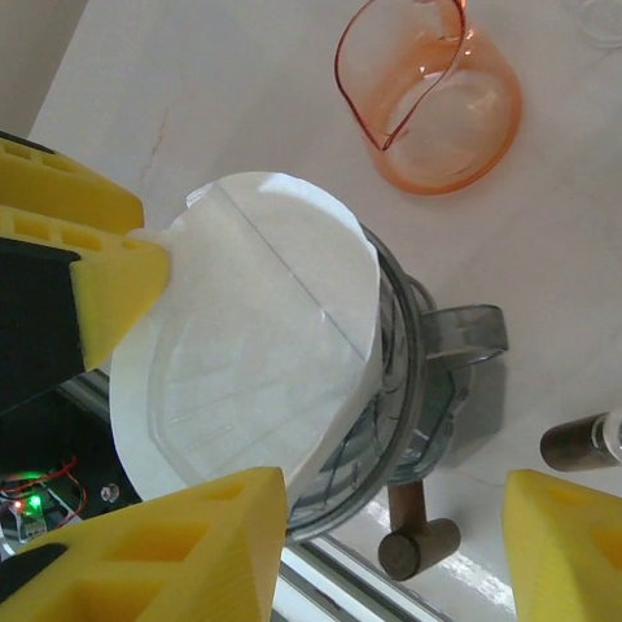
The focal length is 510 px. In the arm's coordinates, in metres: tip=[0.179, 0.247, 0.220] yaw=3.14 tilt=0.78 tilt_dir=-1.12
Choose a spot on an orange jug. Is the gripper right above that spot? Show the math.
Orange jug: at (429, 104)
Spot straight below the gripper: (540, 447)
Error right in the image ≈ -0.060 m
Error up in the image ≈ 0.226 m
Image right, in the arm's axes = (cos(yaw), sin(yaw)) = (cos(3.14), sin(3.14)) = (-1.000, 0.002)
Image up, in the arm's axes = (-sin(yaw), cos(yaw)) = (-0.002, -1.000)
Move = error right · image right + error up · image up = -0.060 · (-1.000, 0.002) + 0.226 · (-0.002, -1.000) = (0.060, -0.226) m
New position = tip + move = (0.179, 0.247) + (0.060, -0.226) = (0.239, 0.021) m
Length of the move = √(0.060² + (-0.226)²) = 0.234 m
Lined up (within 0.02 m)? 0.234 ≥ 0.02, so no
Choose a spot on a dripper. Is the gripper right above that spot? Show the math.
Dripper: at (410, 389)
Spot straight below the gripper: (540, 447)
Error right in the image ≈ -0.012 m
Error up in the image ≈ 0.021 m
Image right, in the arm's axes = (cos(yaw), sin(yaw)) = (cos(3.14), sin(3.14)) = (-1.000, 0.002)
Image up, in the arm's axes = (-sin(yaw), cos(yaw)) = (-0.002, -1.000)
Move = error right · image right + error up · image up = -0.012 · (-1.000, 0.002) + 0.021 · (-0.002, -1.000) = (0.012, -0.021) m
New position = tip + move = (0.179, 0.247) + (0.012, -0.021) = (0.191, 0.226) m
Length of the move = √(0.012² + (-0.021)²) = 0.024 m
Lined up (within 0.02 m)? 0.024 ≥ 0.02, so no
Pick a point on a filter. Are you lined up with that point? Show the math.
Filter: at (253, 337)
Spot straight below the gripper: (540, 447)
Error right in the image ≈ -0.068 m
Error up in the image ≈ 0.040 m
Image right, in the arm's axes = (cos(yaw), sin(yaw)) = (cos(3.14), sin(3.14)) = (-1.000, 0.002)
Image up, in the arm's axes = (-sin(yaw), cos(yaw)) = (-0.002, -1.000)
Move = error right · image right + error up · image up = -0.068 · (-1.000, 0.002) + 0.040 · (-0.002, -1.000) = (0.068, -0.040) m
New position = tip + move = (0.179, 0.247) + (0.068, -0.040) = (0.247, 0.207) m
Length of the move = √(0.068² + (-0.040)²) = 0.079 m
Lined up (within 0.02 m)? 0.079 ≥ 0.02, so no
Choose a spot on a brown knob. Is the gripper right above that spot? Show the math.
Brown knob: at (417, 544)
Spot straight below the gripper: (540, 447)
Error right in the image ≈ -0.041 m
Error up in the image ≈ -0.037 m
Image right, in the arm's axes = (cos(yaw), sin(yaw)) = (cos(3.14), sin(3.14)) = (-1.000, 0.002)
Image up, in the arm's axes = (-sin(yaw), cos(yaw)) = (-0.002, -1.000)
Move = error right · image right + error up · image up = -0.041 · (-1.000, 0.002) + (-0.037) · (-0.002, -1.000) = (0.041, 0.037) m
New position = tip + move = (0.179, 0.247) + (0.041, 0.037) = (0.220, 0.284) m
Length of the move = √(0.041² + 0.037²) = 0.055 m
Lined up (within 0.02 m)? 0.055 ≥ 0.02, so no
